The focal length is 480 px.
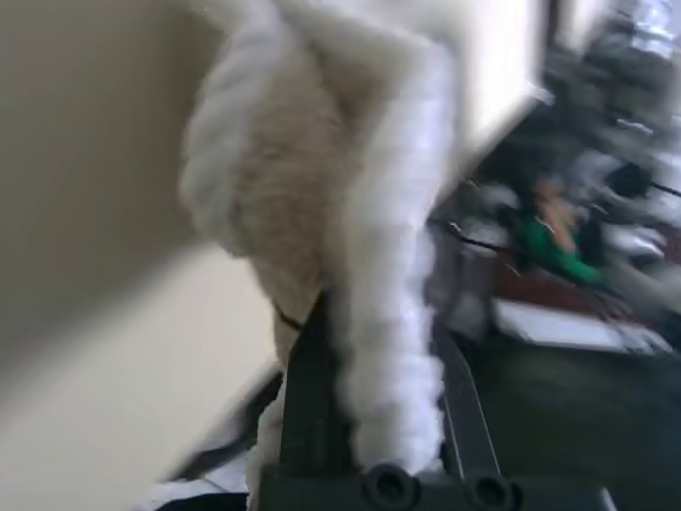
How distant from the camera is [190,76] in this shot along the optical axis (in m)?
0.174

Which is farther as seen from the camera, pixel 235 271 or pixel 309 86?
pixel 235 271

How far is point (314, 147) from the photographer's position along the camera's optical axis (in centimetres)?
12.1

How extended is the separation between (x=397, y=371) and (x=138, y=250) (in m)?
0.116

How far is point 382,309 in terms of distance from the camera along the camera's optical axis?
9.4 centimetres

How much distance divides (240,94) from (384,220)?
0.173ft

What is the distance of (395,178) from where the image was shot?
4.07 inches

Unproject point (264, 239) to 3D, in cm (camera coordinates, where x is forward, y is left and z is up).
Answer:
(12.1, 1.9, 0.4)

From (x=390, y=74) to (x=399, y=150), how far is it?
23mm

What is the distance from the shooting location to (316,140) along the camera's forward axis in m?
0.121

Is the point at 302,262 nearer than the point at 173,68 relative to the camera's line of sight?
Yes

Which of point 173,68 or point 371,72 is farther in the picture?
point 173,68

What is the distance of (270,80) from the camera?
0.122 metres

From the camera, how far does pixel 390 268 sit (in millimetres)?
97

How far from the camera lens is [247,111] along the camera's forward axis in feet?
0.394

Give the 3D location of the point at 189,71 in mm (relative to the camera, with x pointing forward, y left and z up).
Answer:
(174, 56, 68)

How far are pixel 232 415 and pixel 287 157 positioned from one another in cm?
14.4

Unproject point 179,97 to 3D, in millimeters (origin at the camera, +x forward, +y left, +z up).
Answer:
(172, 59, 58)

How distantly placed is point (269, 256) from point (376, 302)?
0.038m

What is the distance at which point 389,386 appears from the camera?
0.087m

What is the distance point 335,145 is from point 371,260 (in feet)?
0.124
